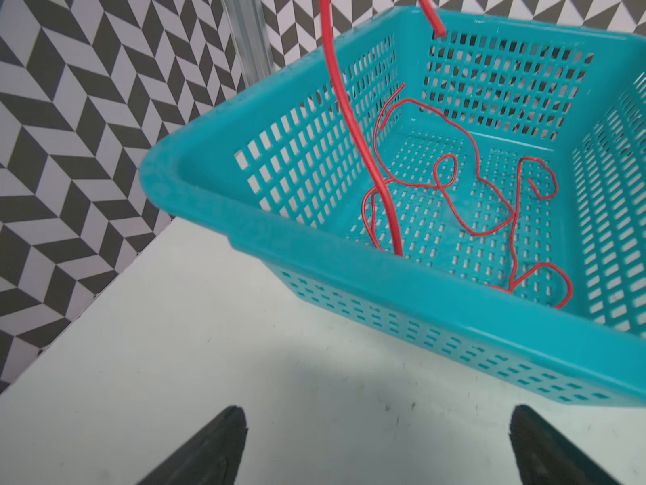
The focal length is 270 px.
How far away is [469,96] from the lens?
1.104ft

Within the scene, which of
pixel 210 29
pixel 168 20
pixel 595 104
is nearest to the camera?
pixel 595 104

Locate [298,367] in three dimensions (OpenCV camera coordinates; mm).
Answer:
(-15, 81, 186)

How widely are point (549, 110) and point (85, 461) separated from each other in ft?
1.657

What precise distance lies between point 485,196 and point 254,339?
0.265 metres

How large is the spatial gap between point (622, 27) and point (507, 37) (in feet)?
0.436

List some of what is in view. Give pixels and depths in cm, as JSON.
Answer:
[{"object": "teal basket", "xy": [332, 260], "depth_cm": 10.2}]

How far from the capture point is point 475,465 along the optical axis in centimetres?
13.2

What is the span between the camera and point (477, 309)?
81mm

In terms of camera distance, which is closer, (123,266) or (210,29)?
(123,266)

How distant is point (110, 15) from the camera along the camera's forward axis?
291mm

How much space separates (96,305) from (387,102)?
36.1 cm

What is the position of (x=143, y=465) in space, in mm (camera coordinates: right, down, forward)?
(-101, 120, 167)

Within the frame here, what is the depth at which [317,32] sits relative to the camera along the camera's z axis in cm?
43.4

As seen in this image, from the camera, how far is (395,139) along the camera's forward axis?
36.6 centimetres

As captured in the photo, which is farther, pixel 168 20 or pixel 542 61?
pixel 168 20

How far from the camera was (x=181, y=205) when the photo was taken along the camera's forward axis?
0.431 feet

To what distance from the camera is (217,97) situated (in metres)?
0.415
